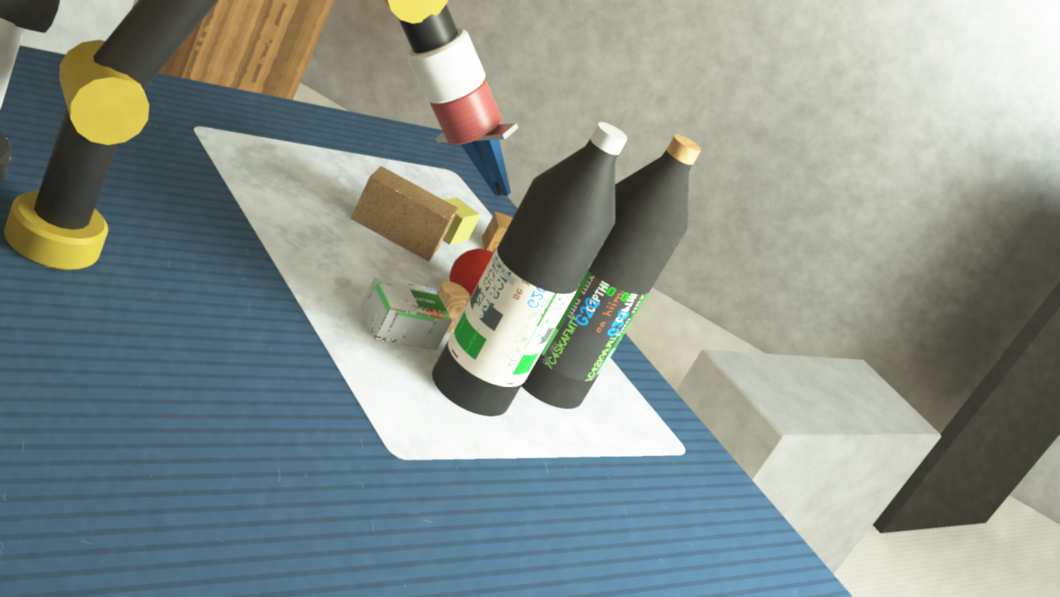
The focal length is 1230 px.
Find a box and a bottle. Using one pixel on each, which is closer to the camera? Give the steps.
Box: at (403, 213), depth ~ 143.6 cm
Bottle: at (617, 277), depth ~ 123.4 cm
Depths: 123.4 < 143.6
Answer: bottle
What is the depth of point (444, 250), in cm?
149.9
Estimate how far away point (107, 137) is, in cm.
105.1
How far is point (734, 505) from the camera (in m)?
1.311
